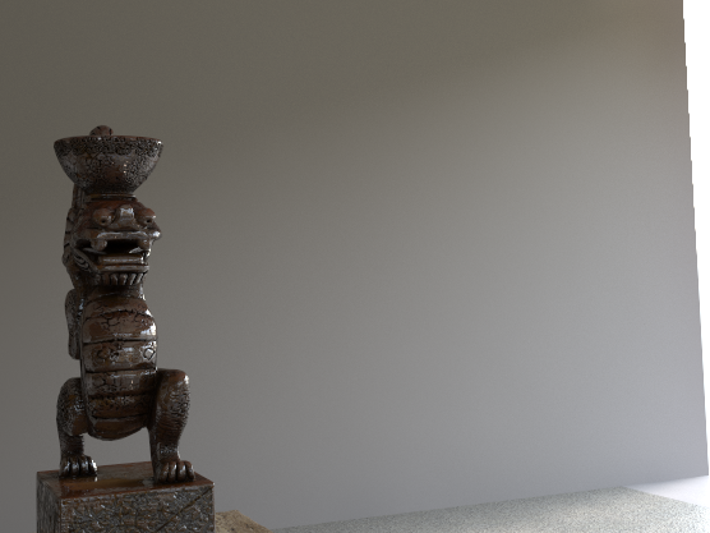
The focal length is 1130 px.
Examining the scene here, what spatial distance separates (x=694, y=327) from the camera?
5.30 meters

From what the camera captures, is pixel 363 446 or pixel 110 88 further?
pixel 363 446

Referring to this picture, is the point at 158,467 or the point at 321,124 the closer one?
the point at 158,467

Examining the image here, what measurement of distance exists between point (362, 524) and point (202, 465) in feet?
2.21

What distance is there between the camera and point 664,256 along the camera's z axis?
17.2ft

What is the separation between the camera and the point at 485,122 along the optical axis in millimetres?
4930

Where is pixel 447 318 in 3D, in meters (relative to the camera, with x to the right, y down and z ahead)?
(0.40, 0.22, 4.83)

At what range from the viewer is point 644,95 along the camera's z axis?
5.24 m

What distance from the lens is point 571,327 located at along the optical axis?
505 centimetres

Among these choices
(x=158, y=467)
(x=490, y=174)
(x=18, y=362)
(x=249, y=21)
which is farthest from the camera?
(x=490, y=174)

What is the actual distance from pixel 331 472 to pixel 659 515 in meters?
1.31

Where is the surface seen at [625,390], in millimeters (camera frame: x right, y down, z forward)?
(1231, 563, 5145)

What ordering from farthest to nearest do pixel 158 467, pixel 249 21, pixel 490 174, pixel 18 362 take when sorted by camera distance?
pixel 490 174, pixel 249 21, pixel 18 362, pixel 158 467

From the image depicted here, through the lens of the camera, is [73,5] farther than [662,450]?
No

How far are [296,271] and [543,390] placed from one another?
125 centimetres

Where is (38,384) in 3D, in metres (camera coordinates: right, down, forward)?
(-1.15, 0.43, 4.22)

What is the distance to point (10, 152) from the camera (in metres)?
4.20

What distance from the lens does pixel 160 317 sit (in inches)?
173

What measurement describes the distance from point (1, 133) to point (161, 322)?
3.00 feet

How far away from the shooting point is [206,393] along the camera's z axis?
14.6 feet

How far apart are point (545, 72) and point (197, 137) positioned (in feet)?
5.38

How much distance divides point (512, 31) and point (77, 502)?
173 inches

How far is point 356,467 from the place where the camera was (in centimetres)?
466
